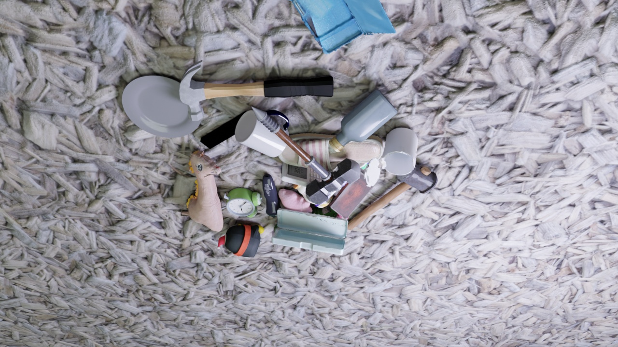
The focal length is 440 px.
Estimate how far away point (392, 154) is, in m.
0.990
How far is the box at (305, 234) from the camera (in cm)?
120.1
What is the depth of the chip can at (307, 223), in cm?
127.8
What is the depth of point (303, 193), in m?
1.153
